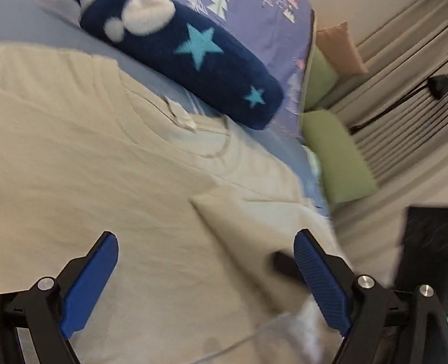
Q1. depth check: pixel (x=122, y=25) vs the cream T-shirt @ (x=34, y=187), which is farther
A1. Pixel (x=122, y=25).

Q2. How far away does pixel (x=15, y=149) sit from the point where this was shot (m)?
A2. 0.093 meters.

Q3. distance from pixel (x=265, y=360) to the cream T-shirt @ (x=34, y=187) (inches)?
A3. 7.7 inches.

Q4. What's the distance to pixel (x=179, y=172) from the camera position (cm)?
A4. 18.9 centimeters.

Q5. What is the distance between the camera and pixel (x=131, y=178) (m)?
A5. 0.151 meters.

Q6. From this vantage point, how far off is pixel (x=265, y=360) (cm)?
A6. 14.9 centimeters.

